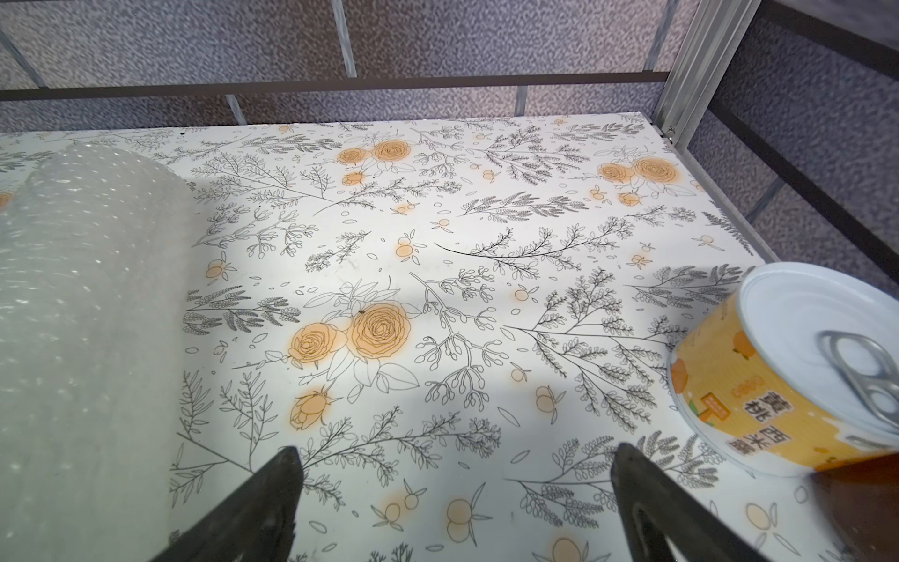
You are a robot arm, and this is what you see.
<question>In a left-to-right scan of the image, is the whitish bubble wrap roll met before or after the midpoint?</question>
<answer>before</answer>
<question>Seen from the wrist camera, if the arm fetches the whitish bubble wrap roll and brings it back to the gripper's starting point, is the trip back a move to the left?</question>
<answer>no</answer>
